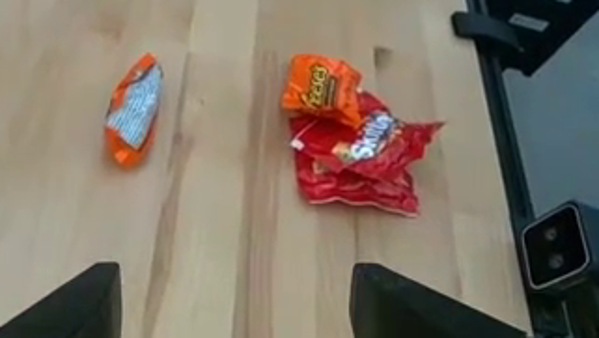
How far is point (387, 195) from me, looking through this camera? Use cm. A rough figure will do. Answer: 40 centimetres
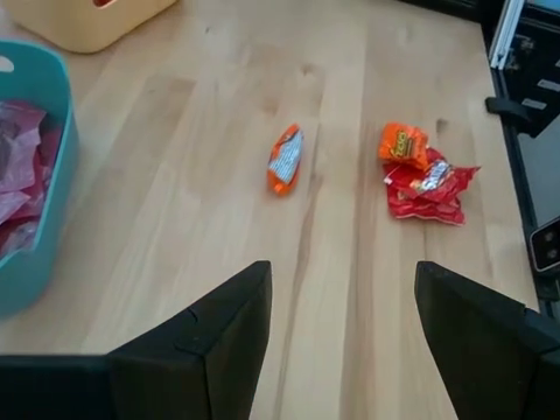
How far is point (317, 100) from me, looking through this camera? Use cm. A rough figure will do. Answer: 44 centimetres
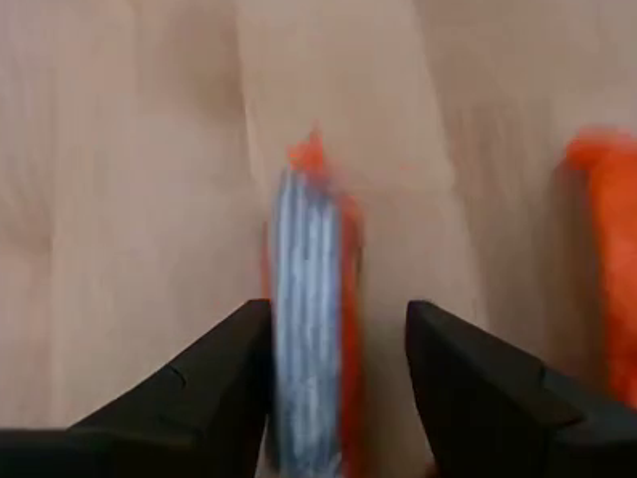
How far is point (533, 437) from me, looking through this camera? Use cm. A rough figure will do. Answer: 6 centimetres
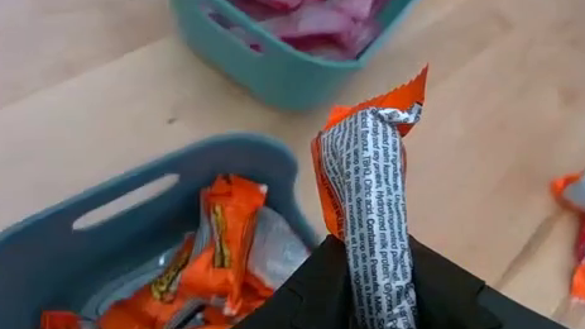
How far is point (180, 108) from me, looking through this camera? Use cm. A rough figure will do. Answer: 28 centimetres
